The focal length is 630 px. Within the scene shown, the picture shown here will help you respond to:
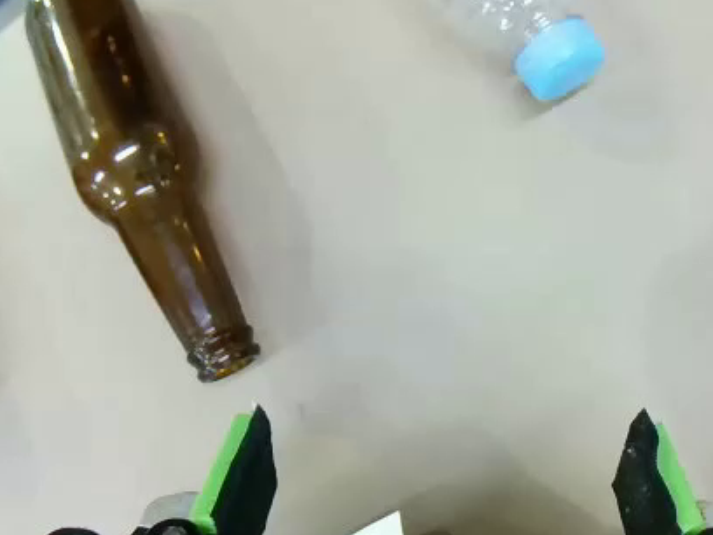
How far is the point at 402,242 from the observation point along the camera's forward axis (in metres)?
0.246

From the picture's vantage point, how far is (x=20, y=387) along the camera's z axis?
0.280m

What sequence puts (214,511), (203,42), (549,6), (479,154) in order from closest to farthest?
1. (214,511)
2. (549,6)
3. (479,154)
4. (203,42)

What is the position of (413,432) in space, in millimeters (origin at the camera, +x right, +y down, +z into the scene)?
(21, 63, 238)

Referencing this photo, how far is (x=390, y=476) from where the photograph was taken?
0.780 ft

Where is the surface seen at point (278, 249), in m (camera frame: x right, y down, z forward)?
(-0.032, -0.007, 0.257)

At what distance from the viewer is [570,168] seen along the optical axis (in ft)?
0.769

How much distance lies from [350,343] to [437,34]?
132 millimetres

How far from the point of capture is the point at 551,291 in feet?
0.760

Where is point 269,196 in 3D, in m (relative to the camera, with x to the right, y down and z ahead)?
(-0.036, -0.029, 0.260)

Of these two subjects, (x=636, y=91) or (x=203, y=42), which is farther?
(x=203, y=42)

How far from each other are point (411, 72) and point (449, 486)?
16.6 cm

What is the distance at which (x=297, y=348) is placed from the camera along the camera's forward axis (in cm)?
25.1

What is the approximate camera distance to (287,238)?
0.256 meters

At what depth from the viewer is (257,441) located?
0.435ft

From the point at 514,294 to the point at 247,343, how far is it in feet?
0.332

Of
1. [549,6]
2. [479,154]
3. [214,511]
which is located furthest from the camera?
[479,154]

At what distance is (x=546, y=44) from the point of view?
0.209 metres

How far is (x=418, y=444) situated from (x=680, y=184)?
14.5cm

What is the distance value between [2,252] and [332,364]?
0.601ft

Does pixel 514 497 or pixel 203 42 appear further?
pixel 203 42

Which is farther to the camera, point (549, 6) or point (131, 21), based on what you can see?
point (131, 21)

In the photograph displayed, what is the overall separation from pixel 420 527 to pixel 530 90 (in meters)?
0.172
